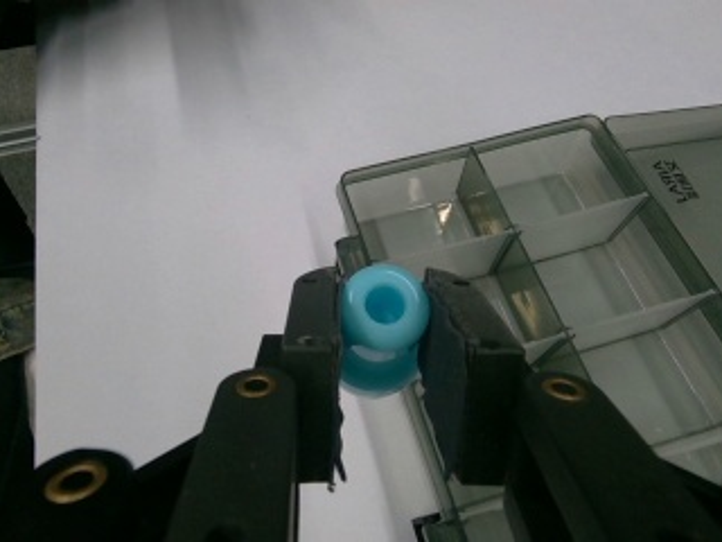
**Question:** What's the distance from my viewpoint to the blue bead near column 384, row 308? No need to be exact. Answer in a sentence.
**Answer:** The distance from the camera to the blue bead near column 384, row 308 is 0.10 m.

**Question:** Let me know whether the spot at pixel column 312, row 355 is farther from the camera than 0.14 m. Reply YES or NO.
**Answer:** NO

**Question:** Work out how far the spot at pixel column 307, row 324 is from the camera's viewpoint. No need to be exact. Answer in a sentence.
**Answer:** Along the camera's viewing axis, the spot at pixel column 307, row 324 is 0.08 m out.

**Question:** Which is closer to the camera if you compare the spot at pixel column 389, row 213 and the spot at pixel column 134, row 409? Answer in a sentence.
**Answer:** Measured from the camera, the closer of the spot at pixel column 389, row 213 and the spot at pixel column 134, row 409 is the spot at pixel column 134, row 409.

